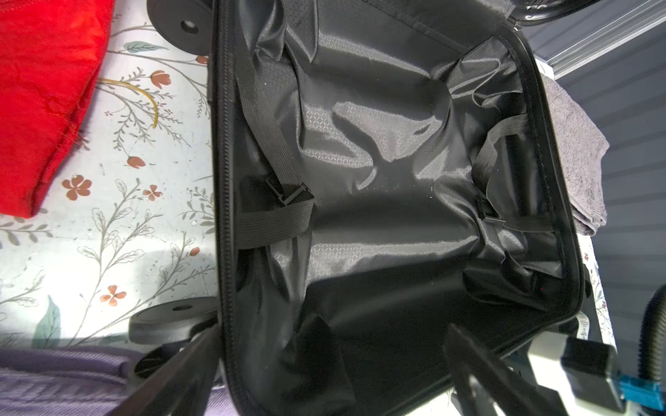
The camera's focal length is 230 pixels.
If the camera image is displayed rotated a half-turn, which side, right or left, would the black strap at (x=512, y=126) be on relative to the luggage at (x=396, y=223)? Left
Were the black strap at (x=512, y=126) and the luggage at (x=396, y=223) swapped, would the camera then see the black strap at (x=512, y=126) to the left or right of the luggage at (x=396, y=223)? Left
